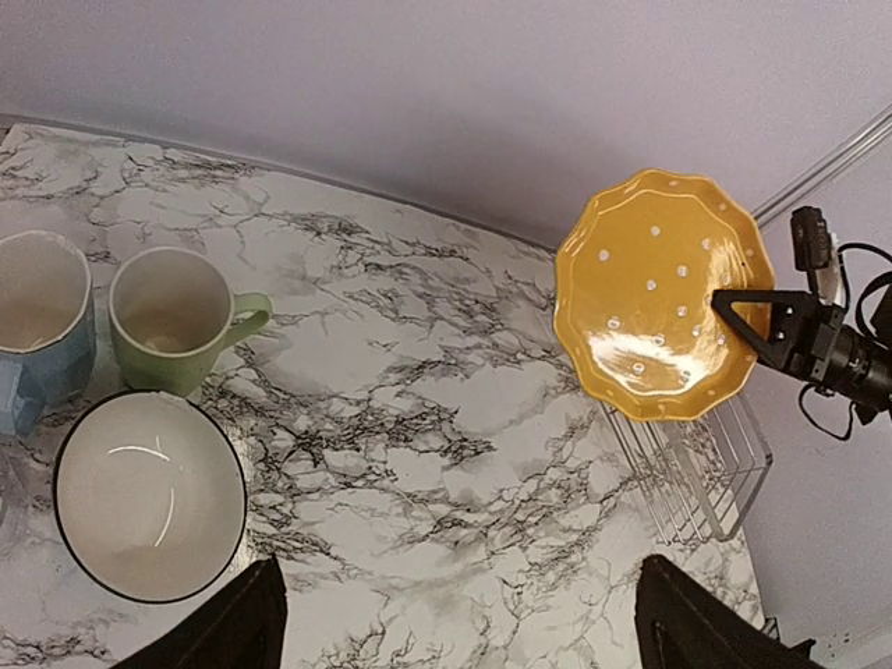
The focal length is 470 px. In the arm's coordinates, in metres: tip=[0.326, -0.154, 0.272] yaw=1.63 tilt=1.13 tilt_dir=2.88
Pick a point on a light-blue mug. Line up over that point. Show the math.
Light-blue mug: at (48, 324)
Where the gripper would land: (248, 601)
Offset right in the picture ≈ -0.196 m
Offset up in the picture ≈ 0.149 m
Picture right, in the arm's axes = (cos(yaw), sin(yaw)) = (cos(1.63), sin(1.63)) = (-0.059, 0.998)
Picture up, in the arm's axes = (-sin(yaw), cos(yaw)) = (-0.998, -0.059)
Move = offset right × picture right + offset up × picture up = -0.196 × (-0.059, 0.998) + 0.149 × (-0.998, -0.059) = (-0.137, -0.204) m
Goal = tip + move = (0.326, -0.154) + (-0.137, -0.204) = (0.189, -0.358) m
Distance to move = √((-0.137)² + (-0.204)²) = 0.246 m
Lined up to begin with (within 0.02 m)? 0.246 ≥ 0.02, so no
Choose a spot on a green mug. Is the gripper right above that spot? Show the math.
Green mug: at (174, 310)
Where the gripper would land: (248, 601)
Offset right in the picture ≈ -0.100 m
Offset up in the picture ≈ 0.184 m
Picture right, in the arm's axes = (cos(yaw), sin(yaw)) = (cos(1.63), sin(1.63)) = (-0.059, 0.998)
Picture up, in the arm's axes = (-sin(yaw), cos(yaw)) = (-0.998, -0.059)
Move = offset right × picture right + offset up × picture up = -0.100 × (-0.059, 0.998) + 0.184 × (-0.998, -0.059) = (-0.178, -0.111) m
Goal = tip + move = (0.326, -0.154) + (-0.178, -0.111) = (0.148, -0.265) m
Distance to move = √((-0.178)² + (-0.111)²) = 0.210 m
Lined up (within 0.02 m)? 0.210 ≥ 0.02, so no
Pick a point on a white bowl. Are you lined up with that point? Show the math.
White bowl: at (149, 498)
Where the gripper would land: (248, 601)
Offset right in the picture ≈ -0.080 m
Offset up in the picture ≈ 0.051 m
Picture right, in the arm's axes = (cos(yaw), sin(yaw)) = (cos(1.63), sin(1.63)) = (-0.059, 0.998)
Picture up, in the arm's axes = (-sin(yaw), cos(yaw)) = (-0.998, -0.059)
Move = offset right × picture right + offset up × picture up = -0.080 × (-0.059, 0.998) + 0.051 × (-0.998, -0.059) = (-0.046, -0.083) m
Goal = tip + move = (0.326, -0.154) + (-0.046, -0.083) = (0.280, -0.237) m
Distance to move = √((-0.046)² + (-0.083)²) = 0.095 m
Lined up (within 0.02 m)? 0.095 ≥ 0.02, so no
